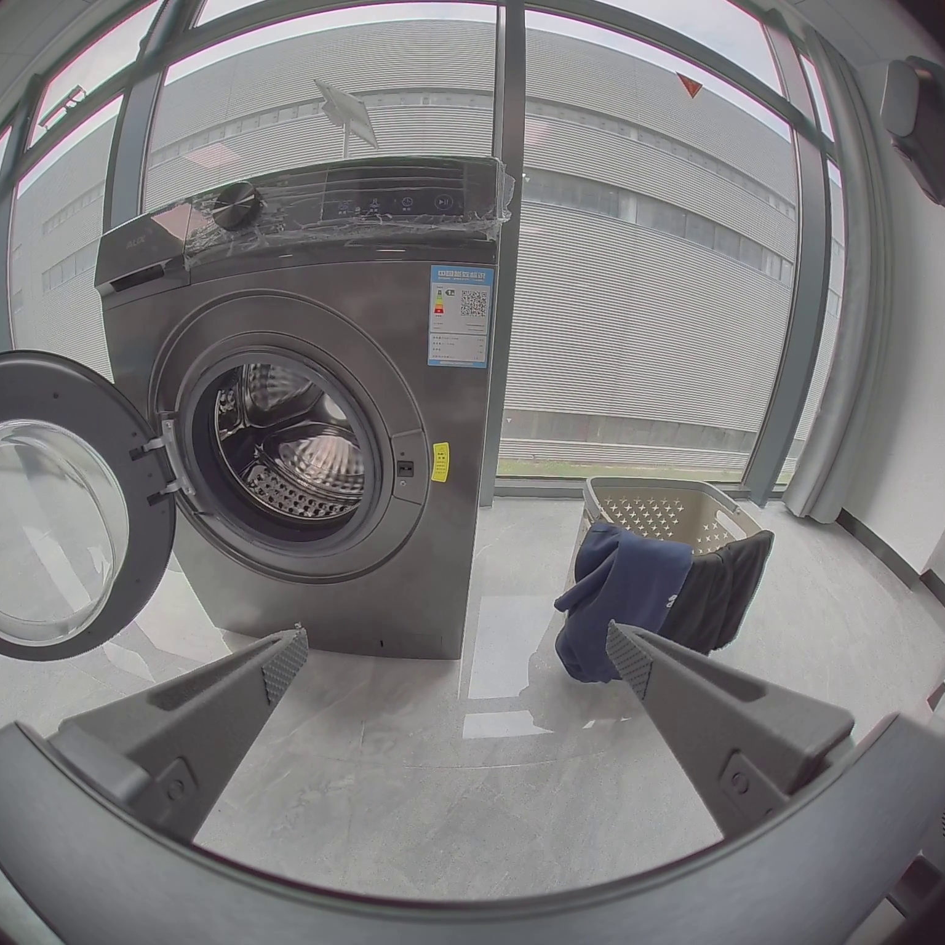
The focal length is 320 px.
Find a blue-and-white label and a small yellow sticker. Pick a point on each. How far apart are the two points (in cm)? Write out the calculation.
Blue-and-white label: pixel (461, 290), depth ~ 31.3 cm
Small yellow sticker: pixel (440, 467), depth ~ 41.0 cm
Offset across the image ~ 18.9 cm
Depth offset = 41.0 - 31.3 = 9.7 cm
Distance = sqrt(offset across the image**2 + depth offset**2) = sqrt(18.9**2 + 9.7**2) = 21.2 cm
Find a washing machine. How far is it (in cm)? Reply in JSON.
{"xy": [301, 323], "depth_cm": 33.4}
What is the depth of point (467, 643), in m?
0.677
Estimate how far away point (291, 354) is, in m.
0.348
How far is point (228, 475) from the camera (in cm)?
49.8
